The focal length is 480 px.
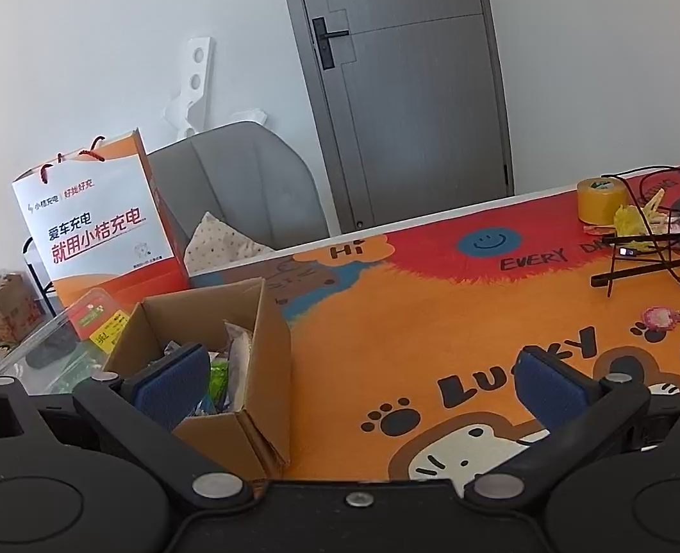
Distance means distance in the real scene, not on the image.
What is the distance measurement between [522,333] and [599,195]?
0.922 ft

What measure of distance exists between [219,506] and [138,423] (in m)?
0.026

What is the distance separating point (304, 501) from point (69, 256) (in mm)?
691

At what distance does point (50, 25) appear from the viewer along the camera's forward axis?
174.9 cm

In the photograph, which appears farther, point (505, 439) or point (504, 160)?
point (504, 160)

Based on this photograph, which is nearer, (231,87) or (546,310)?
(546,310)

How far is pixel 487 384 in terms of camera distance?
0.436 metres

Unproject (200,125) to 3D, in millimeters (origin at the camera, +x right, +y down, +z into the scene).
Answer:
(-614, -649, 1959)

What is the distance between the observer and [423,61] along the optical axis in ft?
6.433

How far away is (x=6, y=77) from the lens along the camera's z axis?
1.838 m

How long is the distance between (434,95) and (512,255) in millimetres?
1630

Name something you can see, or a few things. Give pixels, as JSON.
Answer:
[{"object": "box", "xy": [244, 355]}]

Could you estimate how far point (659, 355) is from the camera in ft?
1.291

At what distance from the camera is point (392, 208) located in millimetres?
2293

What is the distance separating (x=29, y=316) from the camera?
237.2 centimetres

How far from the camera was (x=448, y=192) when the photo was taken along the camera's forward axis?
2.270 metres

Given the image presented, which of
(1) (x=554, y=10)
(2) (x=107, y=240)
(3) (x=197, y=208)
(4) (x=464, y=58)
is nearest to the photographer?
(2) (x=107, y=240)

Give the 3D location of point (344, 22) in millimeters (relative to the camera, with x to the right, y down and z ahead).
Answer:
(12, -1093, 1869)
